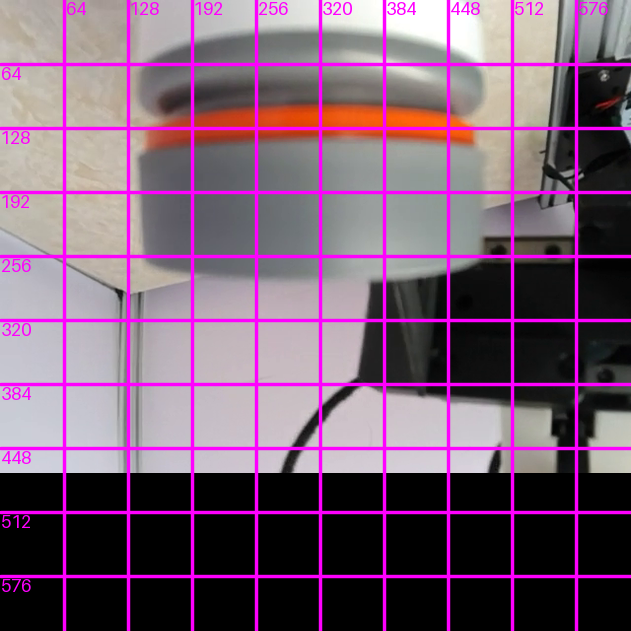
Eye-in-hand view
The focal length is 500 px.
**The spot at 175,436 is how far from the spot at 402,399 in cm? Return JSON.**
{"estimate_cm": 38.7}

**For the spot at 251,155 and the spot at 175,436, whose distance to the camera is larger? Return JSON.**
{"estimate": "spot at 175,436"}

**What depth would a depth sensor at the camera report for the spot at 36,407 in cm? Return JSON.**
{"estimate_cm": 63.9}

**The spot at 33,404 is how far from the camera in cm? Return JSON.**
{"estimate_cm": 63.3}

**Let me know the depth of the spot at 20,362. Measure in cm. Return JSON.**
{"estimate_cm": 63.2}

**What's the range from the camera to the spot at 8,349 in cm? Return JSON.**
{"estimate_cm": 61.7}

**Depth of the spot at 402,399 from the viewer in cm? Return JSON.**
{"estimate_cm": 70.1}

